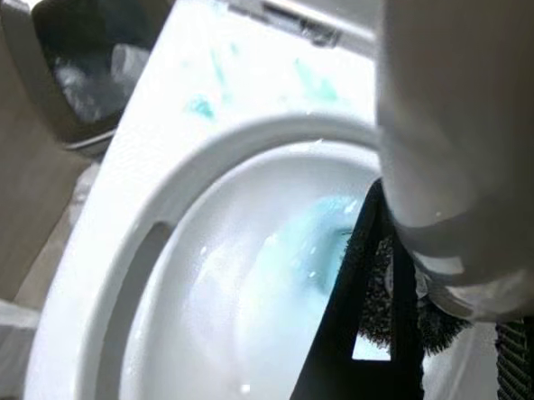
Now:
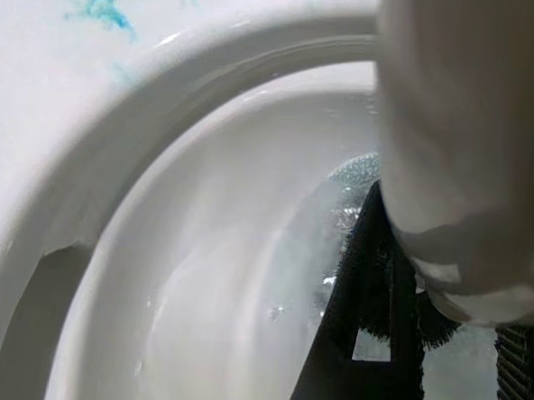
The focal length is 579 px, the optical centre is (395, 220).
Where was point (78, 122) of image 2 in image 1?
[185, 156]
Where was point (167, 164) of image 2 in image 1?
[216, 189]
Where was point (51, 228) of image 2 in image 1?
[162, 206]
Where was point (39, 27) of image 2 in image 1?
[175, 116]
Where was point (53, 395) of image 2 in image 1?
[141, 303]
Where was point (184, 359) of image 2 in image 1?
[209, 307]
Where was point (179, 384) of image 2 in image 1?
[205, 321]
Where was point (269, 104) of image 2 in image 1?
[271, 161]
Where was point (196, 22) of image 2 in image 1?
[241, 118]
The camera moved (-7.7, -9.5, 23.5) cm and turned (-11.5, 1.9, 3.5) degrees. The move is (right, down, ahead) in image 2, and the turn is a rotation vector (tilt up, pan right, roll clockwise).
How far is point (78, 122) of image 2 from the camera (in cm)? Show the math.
Same point in image 1: (185, 156)
Lens distortion: small
Corrected for the turn = (185, 156) rotated by (11.5, -1.9, -3.5) degrees = (146, 47)
Shift in y = 47 - 122 = -75 px
Pixels from centre = 47 - 220 = -173 px
Depth = (focal length × move down - pixels from centre × move ahead) / shift = (579 × (-9.5) - (-173) × 23.5) / (-75) = (-5500.5 - (-4065.5)) / (-75) = -1435 / (-75) = 19.1 cm
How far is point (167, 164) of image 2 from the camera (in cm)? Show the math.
Same point in image 1: (216, 189)
Lens distortion: small
Corrected for the turn = (216, 189) rotated by (11.5, -1.9, -3.5) degrees = (184, 81)
Shift in y = 81 - 164 = -83 px
Pixels from centre = 81 - 220 = -139 px
Depth = (focal length × move down - pixels from centre × move ahead) / shift = (579 × (-9.5) - (-139) × 23.5) / (-83) = (-5500.5 - (-3266.5)) / (-83) = -2234 / (-83) = 26.9 cm
